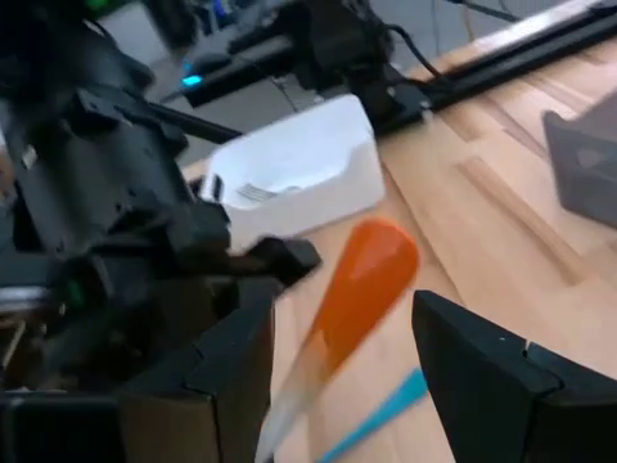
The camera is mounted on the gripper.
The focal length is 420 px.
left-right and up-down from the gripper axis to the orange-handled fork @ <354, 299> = 0.001 metres to the right / 0.003 metres up
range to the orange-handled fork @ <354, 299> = 0.107 metres
